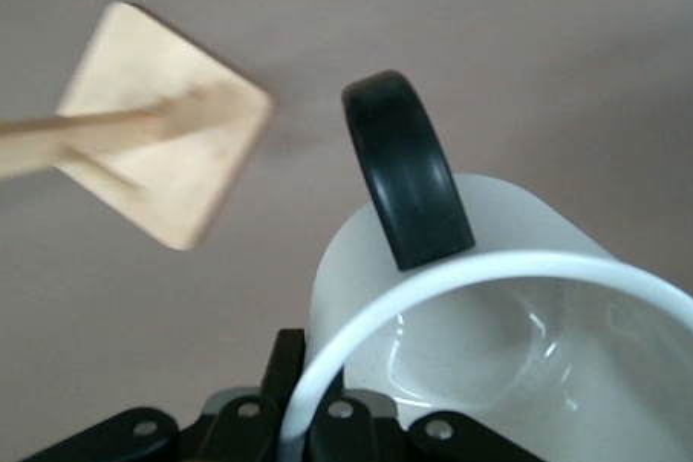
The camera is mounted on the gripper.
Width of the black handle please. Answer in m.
0.015 meters.

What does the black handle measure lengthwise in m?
0.037 meters.

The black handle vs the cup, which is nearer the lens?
The black handle.

